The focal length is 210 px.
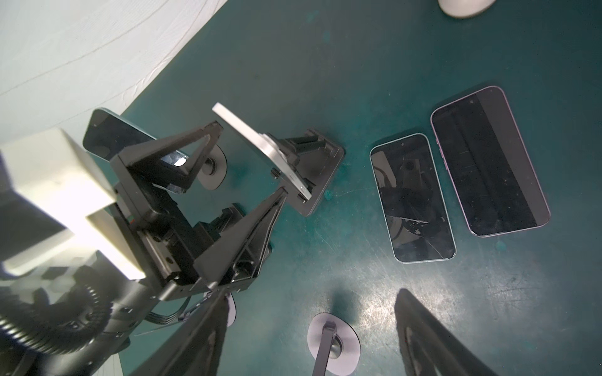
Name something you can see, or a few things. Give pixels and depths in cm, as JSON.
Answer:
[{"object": "black phone stand", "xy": [320, 175], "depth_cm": 31.4}]

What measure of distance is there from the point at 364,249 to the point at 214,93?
38.1cm

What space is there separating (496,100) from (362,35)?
7.04 inches

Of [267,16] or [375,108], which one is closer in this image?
[375,108]

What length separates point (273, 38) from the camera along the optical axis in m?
0.351

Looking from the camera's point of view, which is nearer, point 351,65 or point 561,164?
point 561,164

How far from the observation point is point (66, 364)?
0.466 ft

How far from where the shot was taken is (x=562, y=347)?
21.6 centimetres

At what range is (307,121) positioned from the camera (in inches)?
12.93

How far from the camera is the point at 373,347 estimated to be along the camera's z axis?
0.296 m

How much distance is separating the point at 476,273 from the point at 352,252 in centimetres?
14.5

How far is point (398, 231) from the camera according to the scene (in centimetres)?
27.7

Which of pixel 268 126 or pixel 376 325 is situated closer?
pixel 376 325

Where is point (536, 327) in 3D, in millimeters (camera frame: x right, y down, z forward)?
(239, 146, 224)

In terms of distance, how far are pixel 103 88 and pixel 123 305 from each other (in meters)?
0.551

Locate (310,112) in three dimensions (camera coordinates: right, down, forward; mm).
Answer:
(-2, -100, 326)

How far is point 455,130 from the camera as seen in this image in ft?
0.802

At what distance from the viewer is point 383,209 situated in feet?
0.933
